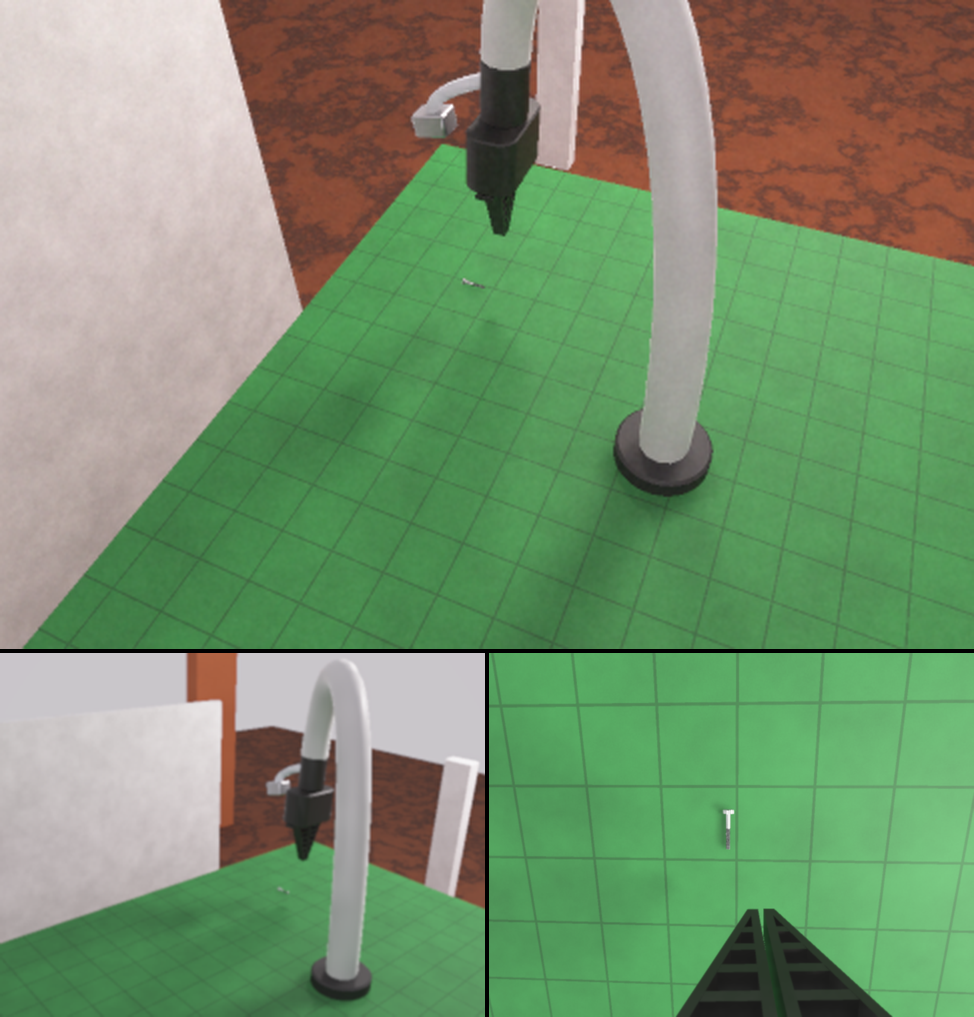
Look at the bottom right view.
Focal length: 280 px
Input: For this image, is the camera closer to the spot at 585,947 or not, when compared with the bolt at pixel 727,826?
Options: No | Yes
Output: No
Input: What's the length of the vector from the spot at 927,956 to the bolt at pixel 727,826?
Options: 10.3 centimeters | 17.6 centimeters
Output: 17.6 centimeters
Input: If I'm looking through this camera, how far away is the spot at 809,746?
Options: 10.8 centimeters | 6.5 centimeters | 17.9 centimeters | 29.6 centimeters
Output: 17.9 centimeters
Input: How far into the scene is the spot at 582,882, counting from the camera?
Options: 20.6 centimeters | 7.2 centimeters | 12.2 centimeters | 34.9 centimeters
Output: 20.6 centimeters
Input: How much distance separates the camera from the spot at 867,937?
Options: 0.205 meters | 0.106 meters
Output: 0.205 meters
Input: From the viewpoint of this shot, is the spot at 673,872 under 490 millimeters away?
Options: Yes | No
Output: Yes
